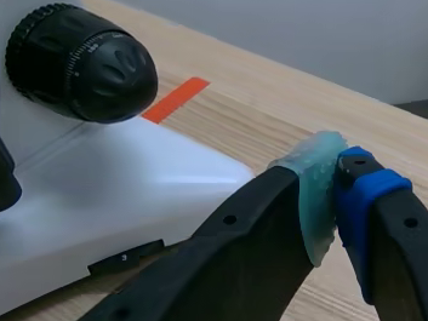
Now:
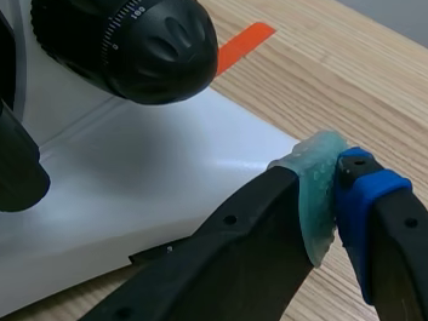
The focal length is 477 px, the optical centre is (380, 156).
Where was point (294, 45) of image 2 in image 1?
[225, 93]
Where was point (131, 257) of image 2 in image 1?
[90, 267]
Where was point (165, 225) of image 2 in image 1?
[121, 234]
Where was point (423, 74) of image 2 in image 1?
[340, 106]
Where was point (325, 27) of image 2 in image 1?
[252, 77]
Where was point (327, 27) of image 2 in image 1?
[255, 77]
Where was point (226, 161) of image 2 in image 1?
[171, 177]
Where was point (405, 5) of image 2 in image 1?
[334, 69]
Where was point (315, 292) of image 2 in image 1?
hidden
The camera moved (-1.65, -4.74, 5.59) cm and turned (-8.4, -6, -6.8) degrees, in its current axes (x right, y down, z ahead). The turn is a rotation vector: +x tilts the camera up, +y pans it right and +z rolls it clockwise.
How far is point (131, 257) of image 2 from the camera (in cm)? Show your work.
Same point in image 1: (90, 267)
Lens distortion: too large to triangulate
Estimated depth ≈ 24.5 cm
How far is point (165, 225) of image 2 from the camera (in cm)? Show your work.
Same point in image 1: (121, 234)
Lens distortion: small
With the camera's turn undone = (121, 234) rotated by (8.4, 6, 6.8) degrees = (181, 135)
Parallax in y = 135 − 225 = -90 px
Pixels from centre = 135 − 156 = -21 px
Depth = (focal length × move down − pixels from centre × move ahead) ÷ parallax = (477 × (-4.74) − (-21) × 5.59) ÷ (-90) = (-2260.98 − (-117.39)) ÷ (-90) = -2143.59 ÷ (-90) = 23.8 cm
